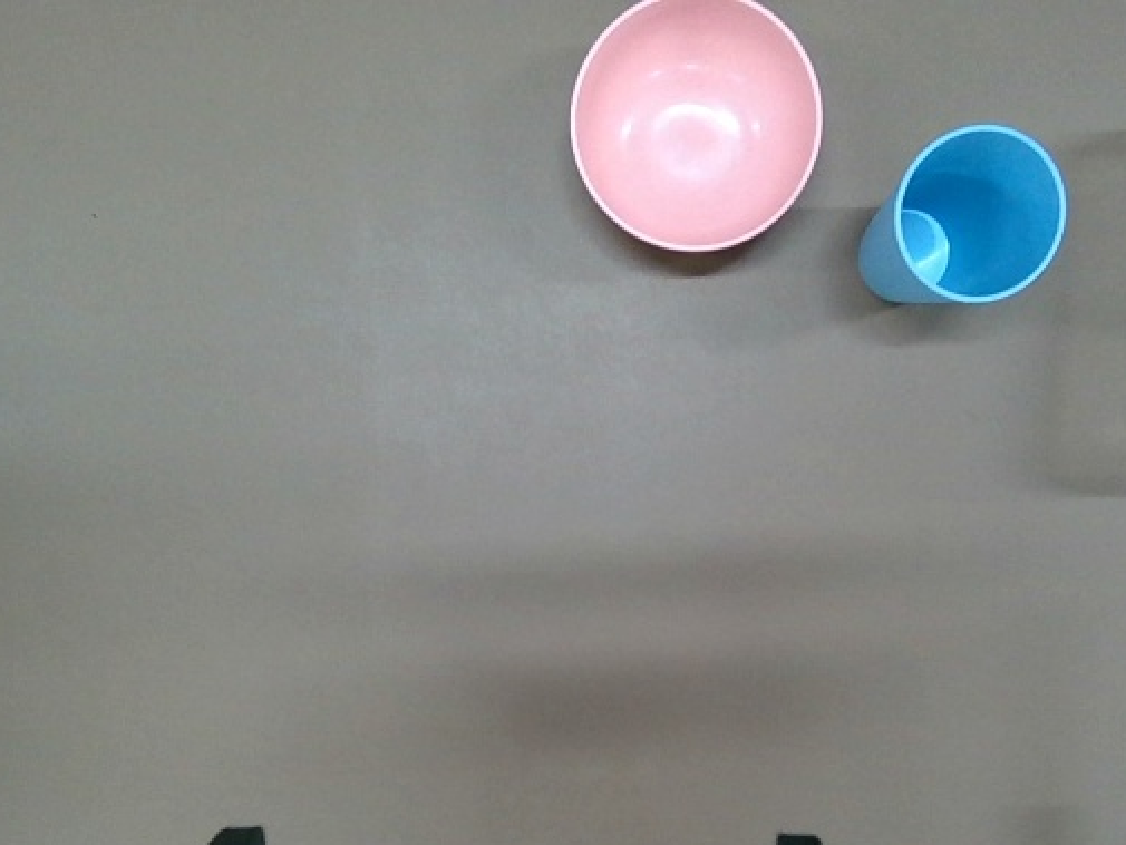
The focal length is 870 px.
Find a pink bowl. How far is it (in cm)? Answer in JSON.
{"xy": [696, 110], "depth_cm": 49.8}
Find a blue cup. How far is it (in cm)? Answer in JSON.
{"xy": [968, 232], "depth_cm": 49.3}
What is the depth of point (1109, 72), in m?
0.507
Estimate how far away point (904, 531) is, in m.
0.543
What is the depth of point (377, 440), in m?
0.540
